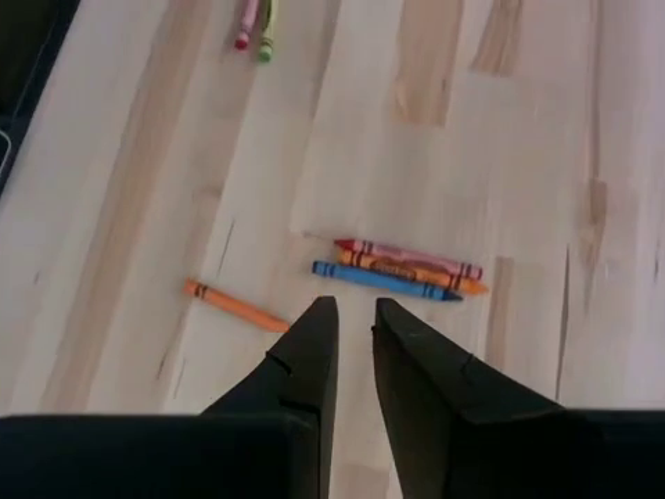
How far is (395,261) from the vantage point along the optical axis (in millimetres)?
274

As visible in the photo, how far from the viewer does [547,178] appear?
297 mm

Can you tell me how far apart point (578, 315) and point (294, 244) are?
0.18 m

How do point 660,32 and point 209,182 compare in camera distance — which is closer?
point 209,182

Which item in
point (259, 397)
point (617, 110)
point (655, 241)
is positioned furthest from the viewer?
point (617, 110)

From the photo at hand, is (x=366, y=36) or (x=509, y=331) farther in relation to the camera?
(x=366, y=36)

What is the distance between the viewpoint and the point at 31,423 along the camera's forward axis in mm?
34

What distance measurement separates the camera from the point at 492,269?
28.1 centimetres

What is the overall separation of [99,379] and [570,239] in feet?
0.98

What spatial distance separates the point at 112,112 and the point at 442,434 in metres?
0.31

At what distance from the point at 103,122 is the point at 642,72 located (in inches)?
14.73

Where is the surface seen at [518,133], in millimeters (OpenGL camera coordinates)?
(125, 78, -304)

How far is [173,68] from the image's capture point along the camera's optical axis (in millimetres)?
307

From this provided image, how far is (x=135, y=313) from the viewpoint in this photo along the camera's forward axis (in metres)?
0.27

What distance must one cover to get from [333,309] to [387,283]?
0.18 metres

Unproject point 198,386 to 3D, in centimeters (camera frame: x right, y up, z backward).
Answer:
(-7.7, -7.9, -25.9)

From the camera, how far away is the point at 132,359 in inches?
10.26

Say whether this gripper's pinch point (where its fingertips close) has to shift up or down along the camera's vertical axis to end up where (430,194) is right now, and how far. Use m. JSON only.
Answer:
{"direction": "up", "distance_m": 0.053}

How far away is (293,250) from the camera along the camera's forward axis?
0.28m

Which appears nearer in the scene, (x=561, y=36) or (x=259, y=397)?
(x=259, y=397)

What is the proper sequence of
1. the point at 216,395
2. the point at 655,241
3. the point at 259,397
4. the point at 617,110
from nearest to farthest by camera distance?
the point at 259,397, the point at 216,395, the point at 655,241, the point at 617,110

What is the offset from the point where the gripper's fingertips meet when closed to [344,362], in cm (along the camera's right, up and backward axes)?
(-0.1, -4.8, -15.5)

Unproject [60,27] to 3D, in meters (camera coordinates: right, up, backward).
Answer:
(-0.194, 0.159, -0.311)

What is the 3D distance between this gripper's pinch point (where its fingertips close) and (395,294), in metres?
0.17

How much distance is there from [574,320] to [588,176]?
0.10 meters

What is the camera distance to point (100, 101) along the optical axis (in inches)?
11.79

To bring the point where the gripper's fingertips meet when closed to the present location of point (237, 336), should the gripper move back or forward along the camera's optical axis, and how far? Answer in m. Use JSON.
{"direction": "forward", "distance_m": 0.156}
